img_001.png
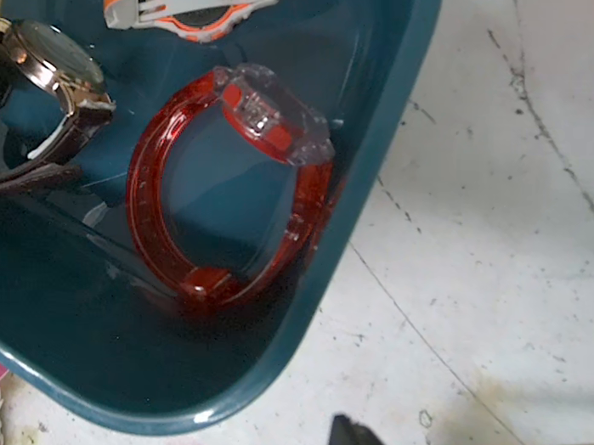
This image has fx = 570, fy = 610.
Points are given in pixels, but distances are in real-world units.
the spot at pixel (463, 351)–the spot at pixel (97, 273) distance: 12 cm
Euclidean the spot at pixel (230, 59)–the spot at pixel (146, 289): 8 cm
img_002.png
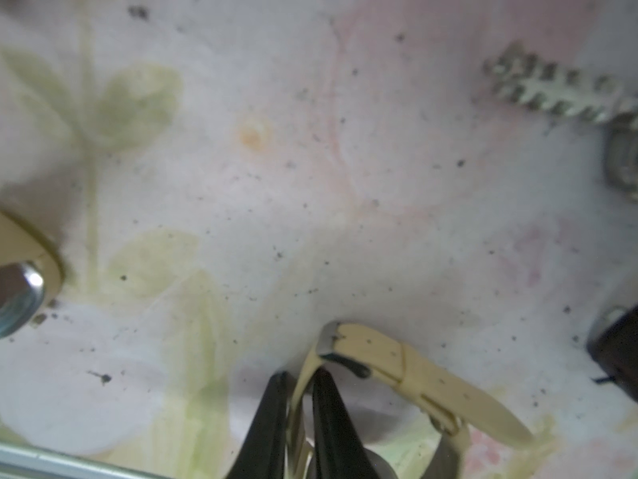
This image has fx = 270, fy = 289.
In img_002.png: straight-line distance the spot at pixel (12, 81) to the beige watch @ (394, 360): 12 cm
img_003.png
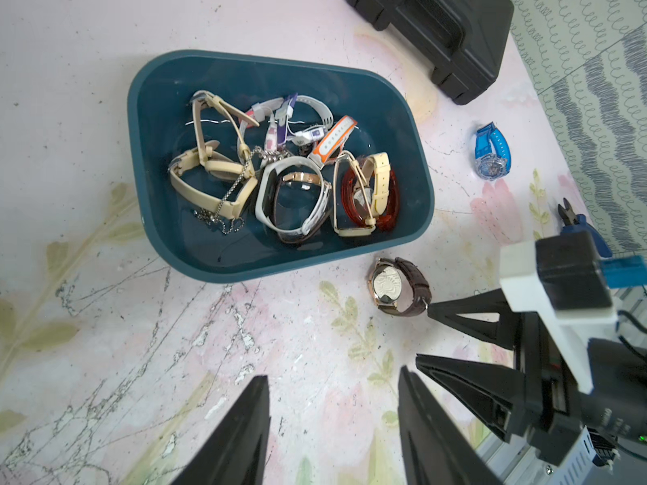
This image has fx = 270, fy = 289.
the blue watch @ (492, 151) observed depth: 40 cm
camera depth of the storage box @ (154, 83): 19 cm
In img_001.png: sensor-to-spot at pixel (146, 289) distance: 20 cm
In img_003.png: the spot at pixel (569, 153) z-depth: 55 cm
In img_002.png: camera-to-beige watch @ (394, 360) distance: 8 cm
